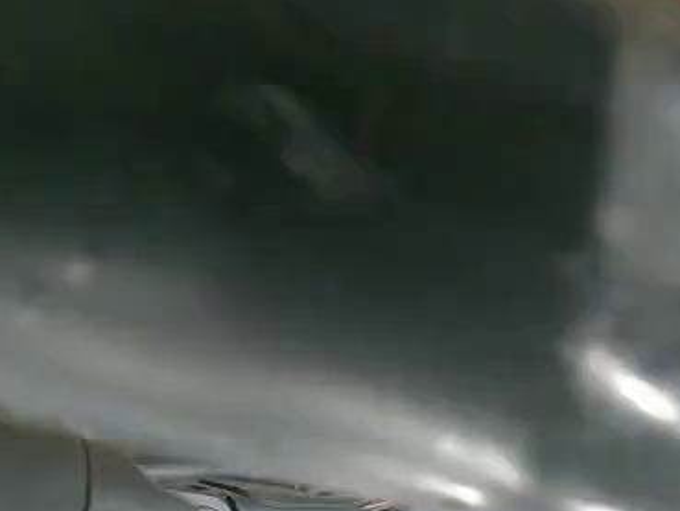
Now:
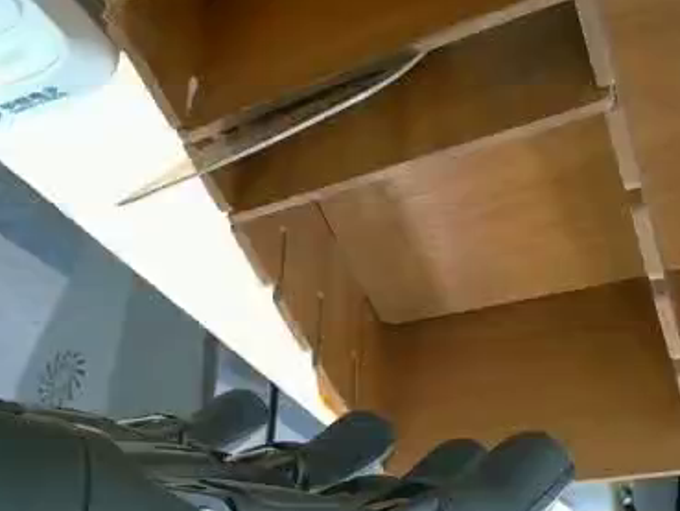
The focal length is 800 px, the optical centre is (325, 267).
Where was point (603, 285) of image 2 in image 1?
out of view
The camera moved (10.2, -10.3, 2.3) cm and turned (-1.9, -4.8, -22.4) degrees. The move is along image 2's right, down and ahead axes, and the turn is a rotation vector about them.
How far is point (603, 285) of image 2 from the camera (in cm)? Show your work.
In image 1: out of view, so can't triangulate
Estimated depth ~ 25.8 cm
